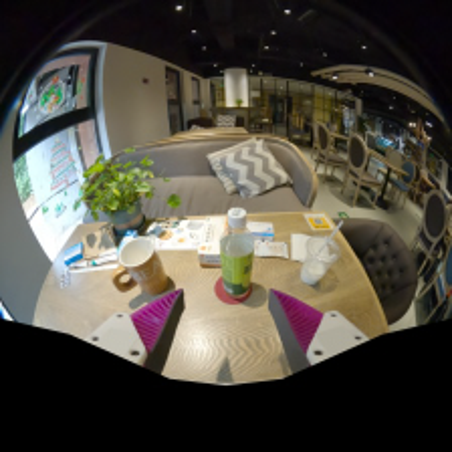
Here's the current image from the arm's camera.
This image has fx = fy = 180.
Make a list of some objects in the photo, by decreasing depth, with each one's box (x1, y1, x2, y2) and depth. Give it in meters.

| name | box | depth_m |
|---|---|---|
| dark tufted chair | [188, 117, 214, 129] | 3.522 |
| wooden dining chair | [315, 123, 347, 178] | 2.334 |
| wooden dining chair | [341, 133, 381, 208] | 1.614 |
| gray sofa | [117, 135, 317, 218] | 1.438 |
| gray zigzag pillow | [220, 141, 291, 198] | 1.181 |
| yellow card | [305, 214, 331, 230] | 0.608 |
| white cardboard box | [246, 222, 274, 242] | 0.534 |
| white napkin | [291, 234, 311, 262] | 0.518 |
| green potted plant | [73, 147, 180, 236] | 0.441 |
| red round coaster | [214, 276, 252, 305] | 0.412 |
| brown ceramic mug | [113, 236, 167, 295] | 0.376 |
| clear cup with straw | [301, 222, 343, 285] | 0.357 |
| green plastic bottle | [220, 208, 254, 299] | 0.293 |

